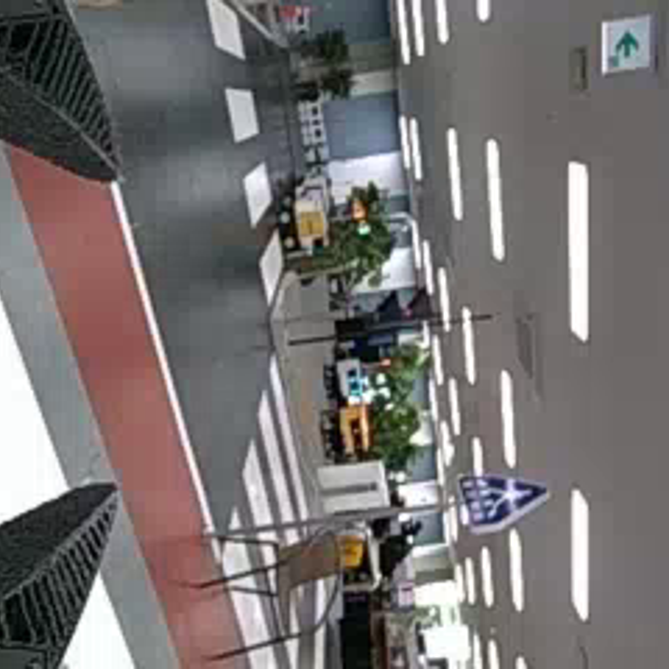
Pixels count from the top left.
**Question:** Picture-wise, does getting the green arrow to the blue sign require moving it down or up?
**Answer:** down

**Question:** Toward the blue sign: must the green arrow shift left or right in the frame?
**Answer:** left

